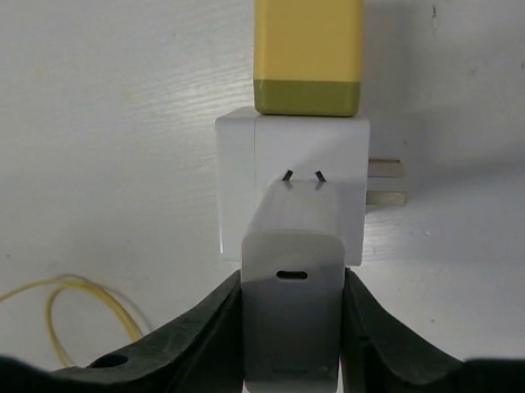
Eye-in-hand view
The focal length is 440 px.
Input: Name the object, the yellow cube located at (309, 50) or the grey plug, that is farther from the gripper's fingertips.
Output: yellow cube
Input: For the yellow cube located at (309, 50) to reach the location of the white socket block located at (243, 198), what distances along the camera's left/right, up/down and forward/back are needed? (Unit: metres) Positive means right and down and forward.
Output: [-0.026, +0.053, +0.013]
